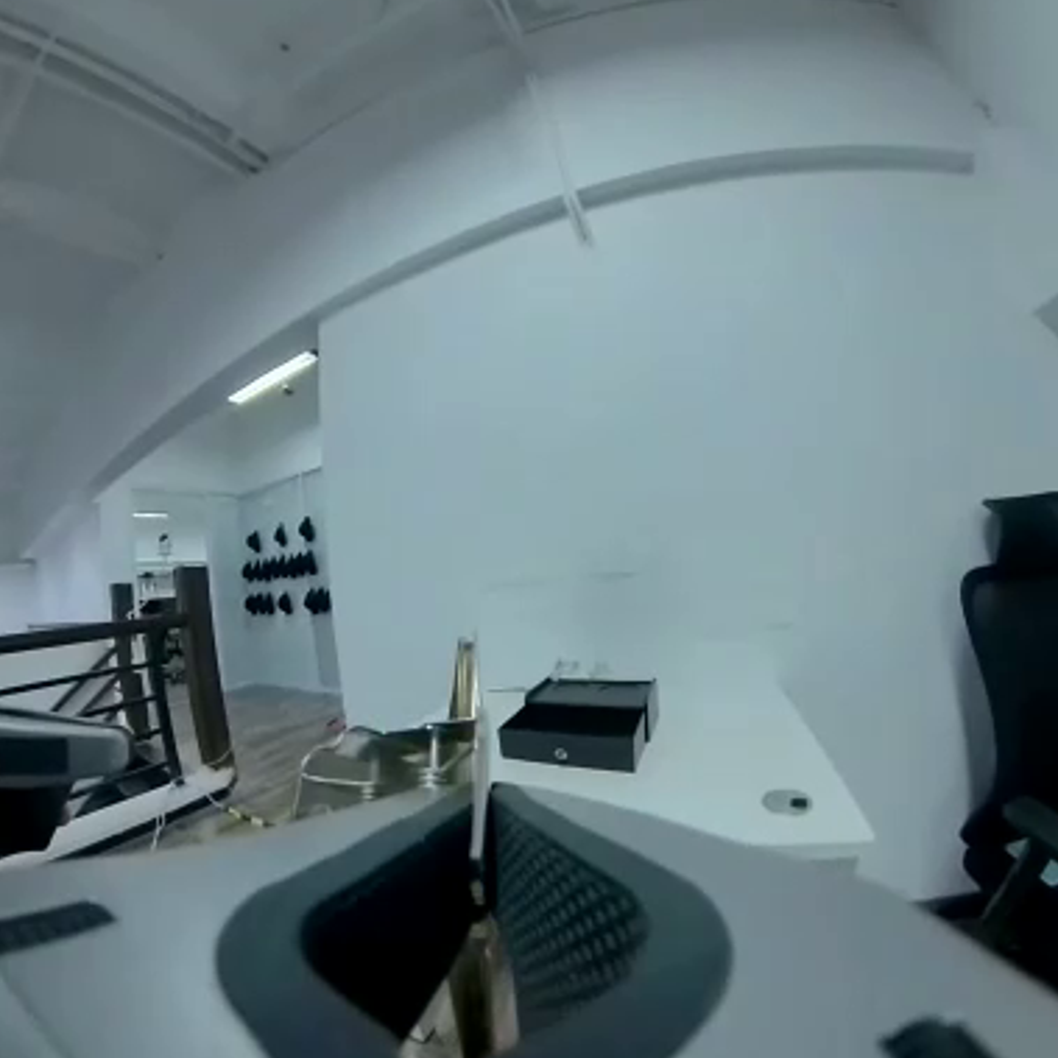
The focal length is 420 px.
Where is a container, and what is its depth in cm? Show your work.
Position in the image: (579, 718)
Endpoints: (506, 721), (652, 726)
Span in the image = √((652 − 506)² + (726 − 721)²) = 146 px
True span ≈ 26.4 cm
Distance from the camera = focal length × true span ÷ span in the image = 420 × 26.4 ÷ 146 = 75.9 cm
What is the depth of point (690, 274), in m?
0.911
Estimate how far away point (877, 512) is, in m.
0.763
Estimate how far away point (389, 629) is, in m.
1.391
